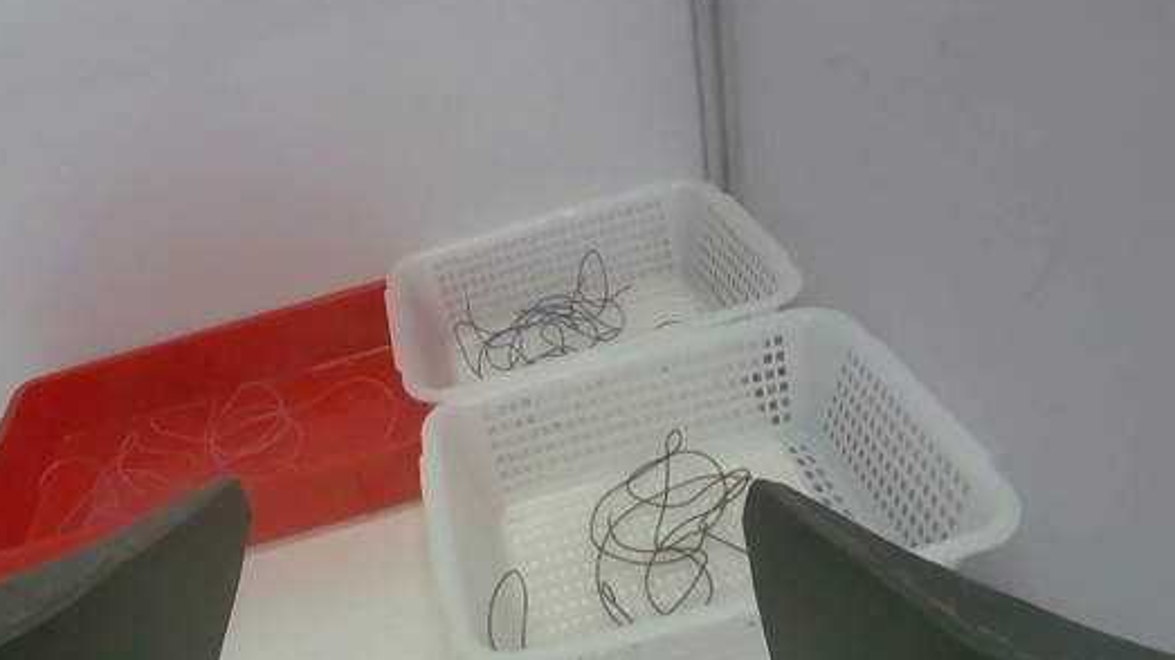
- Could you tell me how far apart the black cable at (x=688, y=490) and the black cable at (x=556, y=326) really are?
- ~28.2 cm
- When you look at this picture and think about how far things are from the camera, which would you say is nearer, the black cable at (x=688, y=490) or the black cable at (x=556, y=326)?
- the black cable at (x=688, y=490)
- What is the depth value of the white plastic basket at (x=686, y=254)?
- ~95.1 cm
